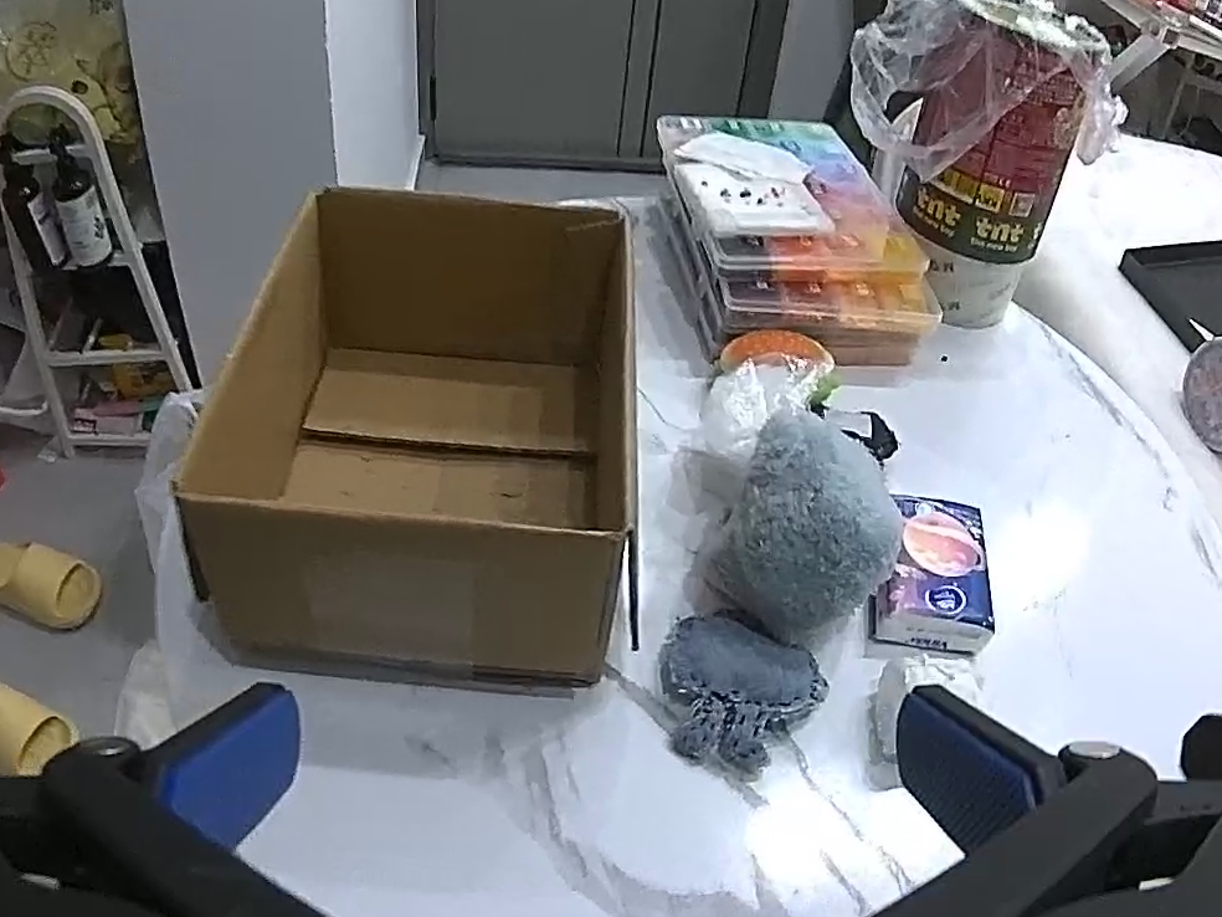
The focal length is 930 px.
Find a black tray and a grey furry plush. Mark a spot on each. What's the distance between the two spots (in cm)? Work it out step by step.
Black tray: at (1186, 283), depth ≈ 111.2 cm
Grey furry plush: at (814, 524), depth ≈ 34.1 cm
Difference across the image ≈ 81.4 cm
Depth difference = 111.2 − 34.1 = 77.1 cm
Total distance = √(difference across the image² + depth difference²) = √(81.4² + 77.1²) = 112.1 cm
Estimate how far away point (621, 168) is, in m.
2.09
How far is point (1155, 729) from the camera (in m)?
0.36
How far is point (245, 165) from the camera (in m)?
1.05
